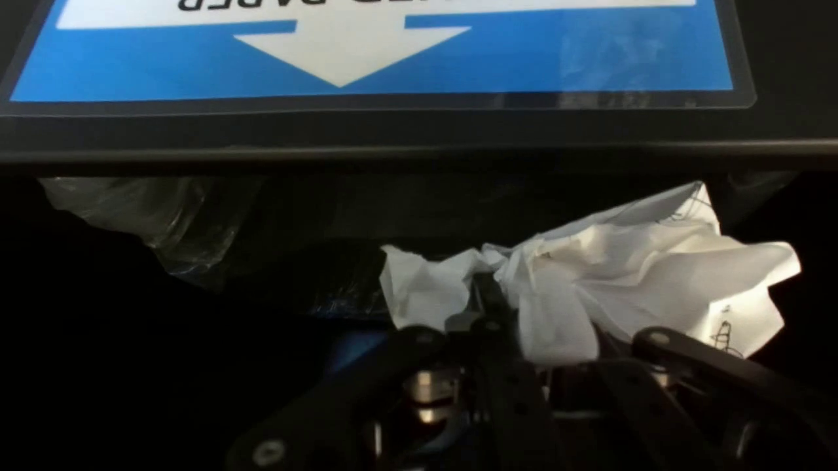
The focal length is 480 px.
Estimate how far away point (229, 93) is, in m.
0.190
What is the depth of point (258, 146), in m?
0.182
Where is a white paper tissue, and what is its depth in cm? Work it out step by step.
Location: (636, 269)
Opposite edges: (381, 285), (798, 265)
Apparent size = √((798 - 381)² + (285 - 265)²) = 417 px
True size ≈ 13.2 cm
Distance = focal length · true size / apparent size = 480 · 13.2 / 417 = 15.2 cm
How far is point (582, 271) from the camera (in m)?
0.150
